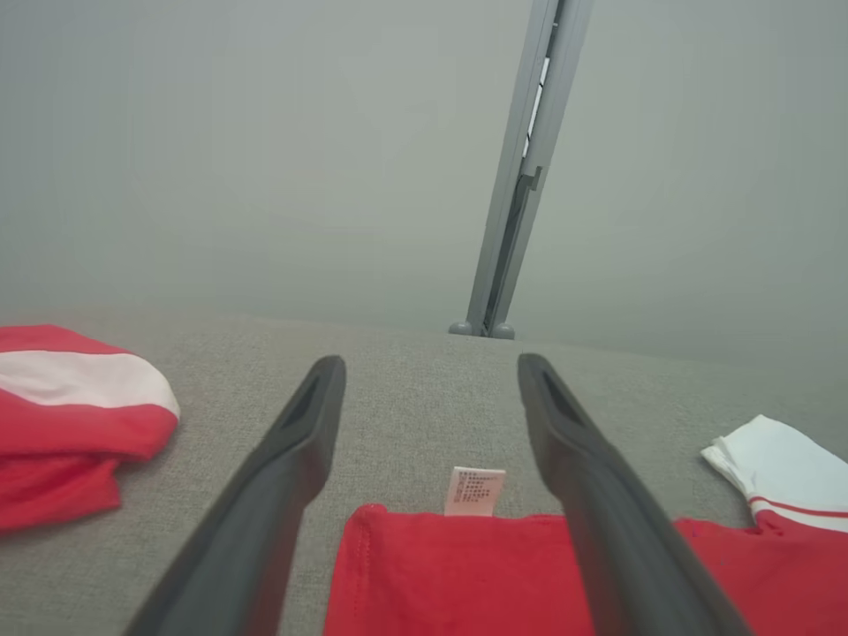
To grasp the label at pixel <474, 490>, the gripper must open about 2.7 centimetres.
The distance from the camera to the label at pixel <474, 490> is 22.6 centimetres.
